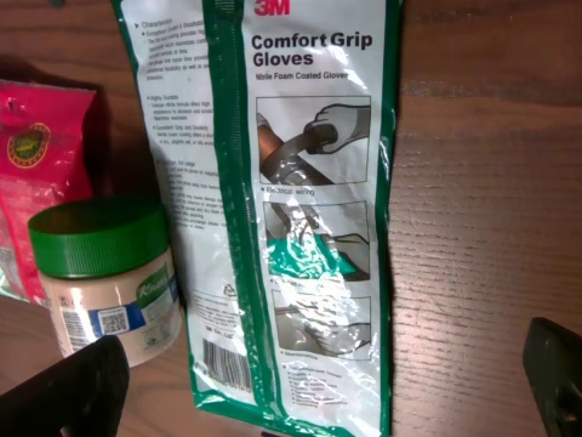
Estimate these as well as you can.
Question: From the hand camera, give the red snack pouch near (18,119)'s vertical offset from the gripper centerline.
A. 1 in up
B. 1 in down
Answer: A

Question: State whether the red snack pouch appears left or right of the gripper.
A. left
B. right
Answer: A

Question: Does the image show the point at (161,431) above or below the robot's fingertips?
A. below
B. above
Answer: A

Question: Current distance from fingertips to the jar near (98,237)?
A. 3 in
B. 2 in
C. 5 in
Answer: C

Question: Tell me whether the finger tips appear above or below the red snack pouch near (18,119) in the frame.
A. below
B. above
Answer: A

